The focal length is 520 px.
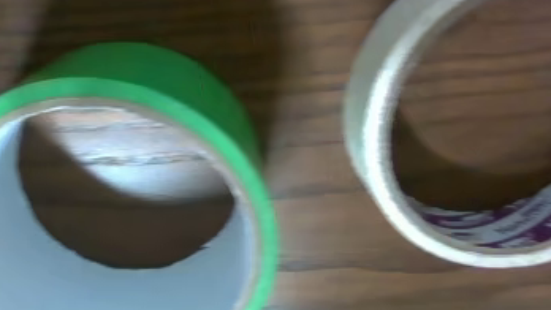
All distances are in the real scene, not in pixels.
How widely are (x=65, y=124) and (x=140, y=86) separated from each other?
0.199 ft

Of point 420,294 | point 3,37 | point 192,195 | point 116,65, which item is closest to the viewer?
point 116,65

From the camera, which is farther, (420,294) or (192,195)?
(420,294)

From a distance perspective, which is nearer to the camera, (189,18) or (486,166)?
(189,18)

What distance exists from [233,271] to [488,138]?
9.3 centimetres

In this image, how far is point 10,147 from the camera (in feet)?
0.51

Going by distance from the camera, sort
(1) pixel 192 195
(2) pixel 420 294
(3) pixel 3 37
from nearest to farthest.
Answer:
(3) pixel 3 37
(1) pixel 192 195
(2) pixel 420 294

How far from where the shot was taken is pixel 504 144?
17.9 centimetres

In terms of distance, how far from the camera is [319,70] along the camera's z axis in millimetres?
164

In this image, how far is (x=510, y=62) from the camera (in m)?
0.17

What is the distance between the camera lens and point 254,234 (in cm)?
12.7

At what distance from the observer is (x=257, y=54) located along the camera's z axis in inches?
6.29

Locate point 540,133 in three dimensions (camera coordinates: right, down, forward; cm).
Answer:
(8.3, -0.7, 17.9)

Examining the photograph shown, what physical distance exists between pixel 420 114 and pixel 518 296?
83mm

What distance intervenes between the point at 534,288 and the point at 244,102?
128 millimetres

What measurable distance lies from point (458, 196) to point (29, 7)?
152 millimetres

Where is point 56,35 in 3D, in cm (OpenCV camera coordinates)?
(-6.7, -3.7, 15.0)

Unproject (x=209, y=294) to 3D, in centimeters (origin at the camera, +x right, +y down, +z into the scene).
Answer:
(-2.0, 4.3, 15.5)

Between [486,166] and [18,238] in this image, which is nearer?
[18,238]

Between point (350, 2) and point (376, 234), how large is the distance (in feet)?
0.26

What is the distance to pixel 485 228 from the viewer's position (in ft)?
0.58

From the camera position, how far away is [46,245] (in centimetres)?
16.8

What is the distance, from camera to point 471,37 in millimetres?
165
